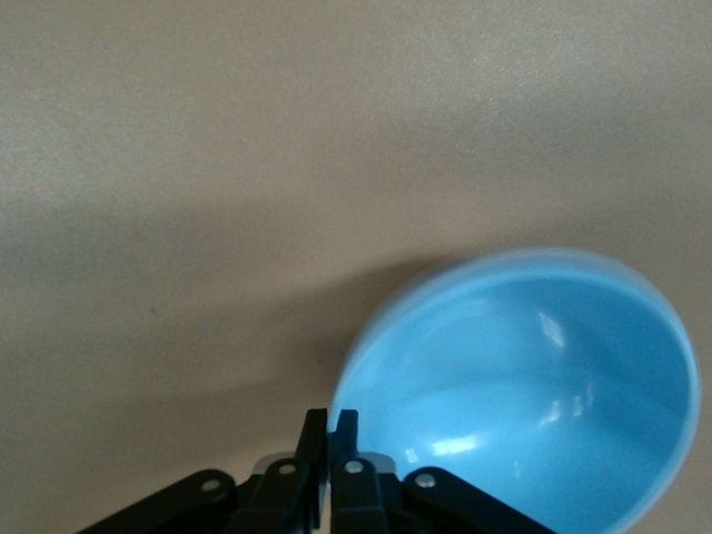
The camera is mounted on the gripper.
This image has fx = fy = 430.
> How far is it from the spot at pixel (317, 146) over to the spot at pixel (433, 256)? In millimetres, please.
67 millimetres
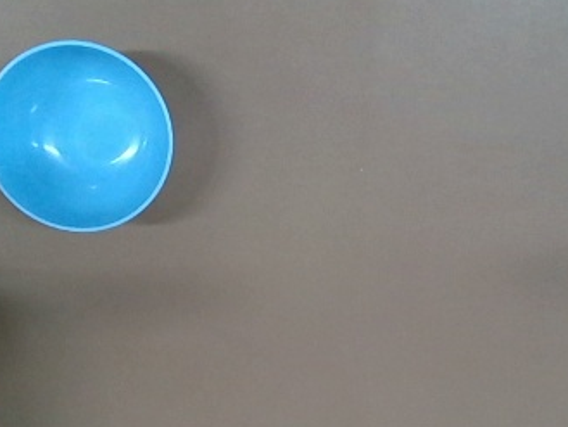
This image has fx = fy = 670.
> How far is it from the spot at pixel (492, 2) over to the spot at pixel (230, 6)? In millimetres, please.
199 millimetres
